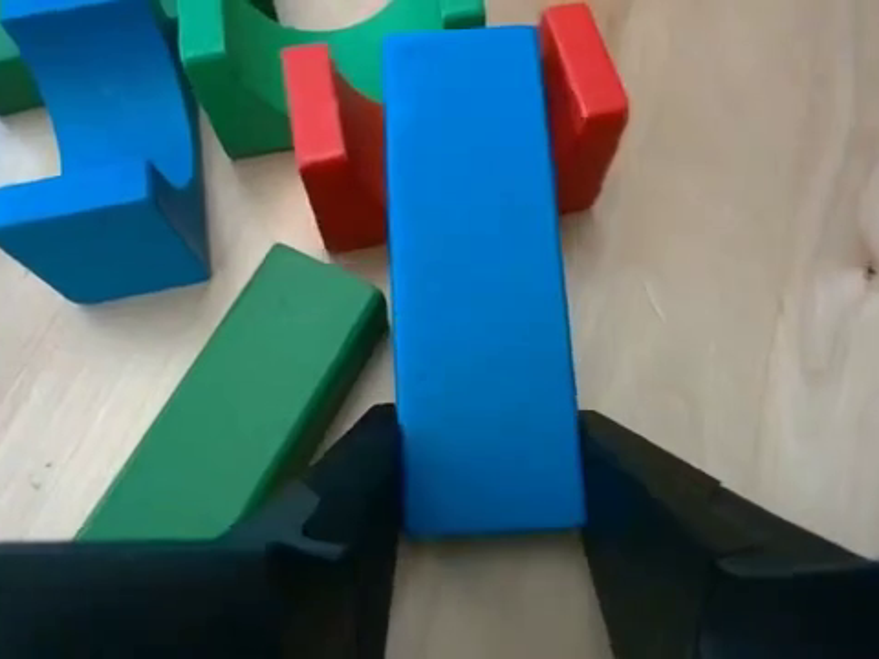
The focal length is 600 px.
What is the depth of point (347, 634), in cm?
6.3
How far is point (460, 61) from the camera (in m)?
0.107
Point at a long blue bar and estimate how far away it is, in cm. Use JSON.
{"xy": [480, 275], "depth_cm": 9.9}
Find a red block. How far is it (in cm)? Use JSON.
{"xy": [586, 101], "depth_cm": 10.3}
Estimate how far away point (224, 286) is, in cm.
12.7
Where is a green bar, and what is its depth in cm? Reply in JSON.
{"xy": [238, 412], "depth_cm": 10.1}
